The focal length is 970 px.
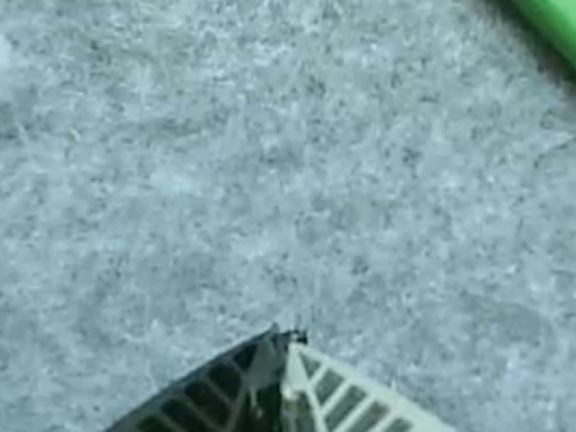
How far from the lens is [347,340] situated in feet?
0.43

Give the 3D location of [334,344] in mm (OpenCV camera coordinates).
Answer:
(6, 18, 132)

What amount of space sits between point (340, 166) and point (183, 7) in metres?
0.03

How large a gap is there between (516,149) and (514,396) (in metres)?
0.03

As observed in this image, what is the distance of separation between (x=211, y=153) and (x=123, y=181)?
0.043 ft

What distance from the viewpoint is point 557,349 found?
0.13 meters

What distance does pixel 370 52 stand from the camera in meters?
0.14

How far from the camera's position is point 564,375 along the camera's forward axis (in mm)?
129

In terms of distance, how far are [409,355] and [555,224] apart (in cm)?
2.7

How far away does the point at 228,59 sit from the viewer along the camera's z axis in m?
0.14

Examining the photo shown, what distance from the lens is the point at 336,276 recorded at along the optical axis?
133 mm

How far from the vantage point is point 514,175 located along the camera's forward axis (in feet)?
0.43

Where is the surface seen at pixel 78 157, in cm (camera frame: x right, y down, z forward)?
(-3.0, -0.8, 13.8)

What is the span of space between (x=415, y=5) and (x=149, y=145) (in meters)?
0.04

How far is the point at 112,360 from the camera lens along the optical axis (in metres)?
0.14

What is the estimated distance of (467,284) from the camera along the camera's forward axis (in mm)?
132

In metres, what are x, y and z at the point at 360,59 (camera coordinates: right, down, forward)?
(0.010, -0.022, 0.136)
